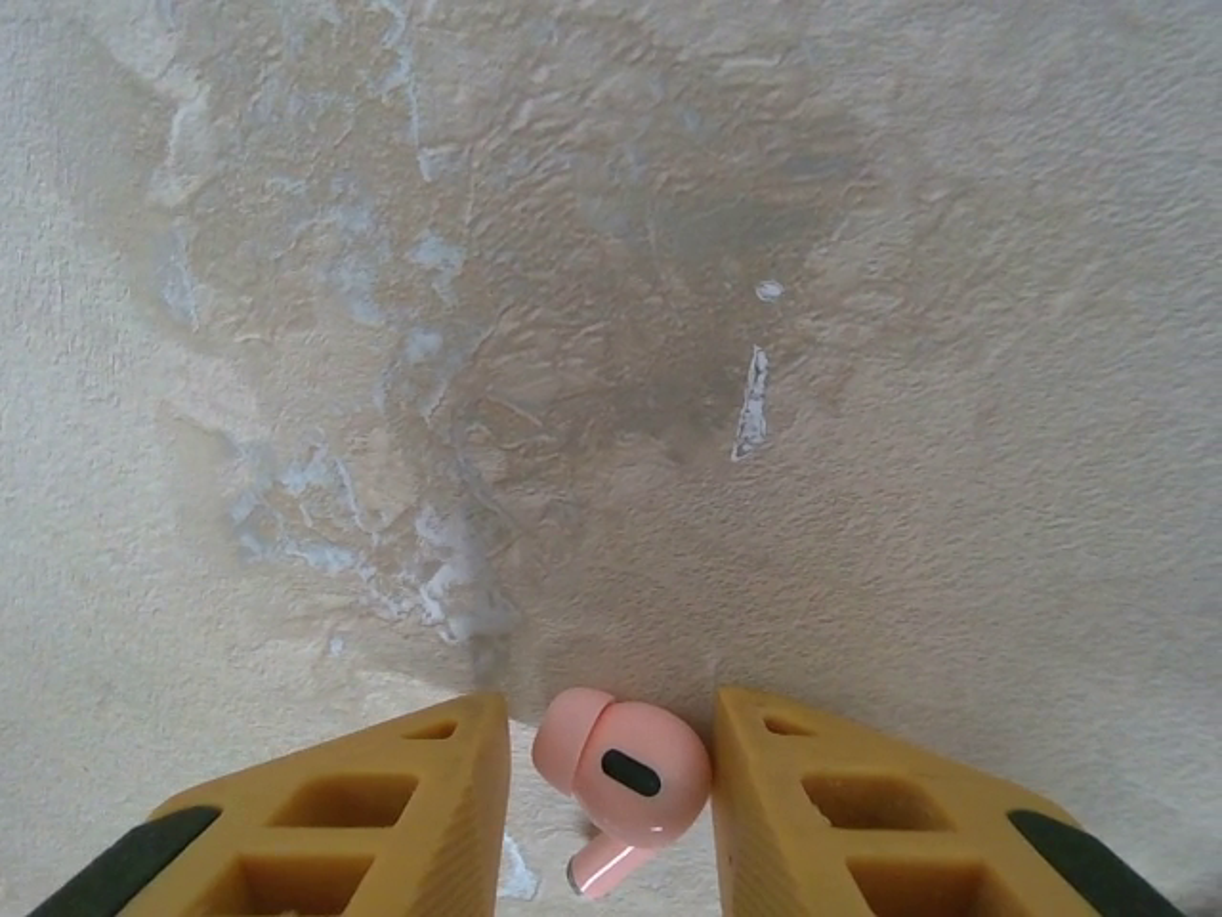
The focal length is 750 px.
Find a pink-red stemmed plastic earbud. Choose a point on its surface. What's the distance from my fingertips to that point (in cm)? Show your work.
Where the fingertips would meet: at (621, 740), depth ~ 9.4 cm
Pink-red stemmed plastic earbud: at (625, 759), depth ~ 8.6 cm
Ahead = object depth - fingertip depth = 8.6 - 9.4 = -0.8 cm
Right of the fingertips ~ 0.0 cm
Down from the fingertips ~ -0.1 cm
Straight-line distance = sqrt(ahead**2 + right**2 + down**2) = sqrt((-0.8)**2 + 0.0**2 + (-0.1)**2) = 0.8 cm
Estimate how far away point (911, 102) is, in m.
0.066
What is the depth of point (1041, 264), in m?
0.068
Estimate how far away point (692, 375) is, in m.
0.078
